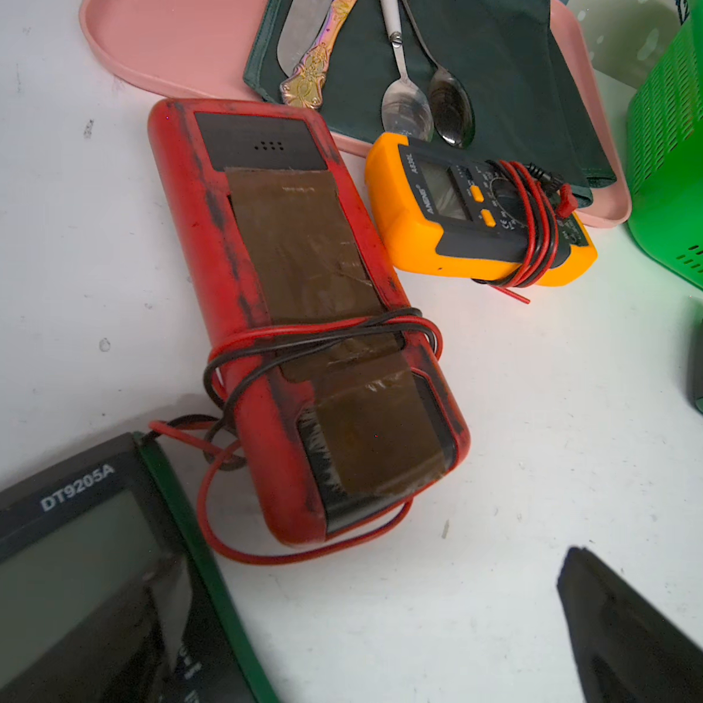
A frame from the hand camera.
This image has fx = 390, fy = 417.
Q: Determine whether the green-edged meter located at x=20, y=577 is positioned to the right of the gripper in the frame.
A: nope
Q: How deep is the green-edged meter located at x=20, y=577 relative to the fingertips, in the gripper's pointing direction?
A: 0.010 metres
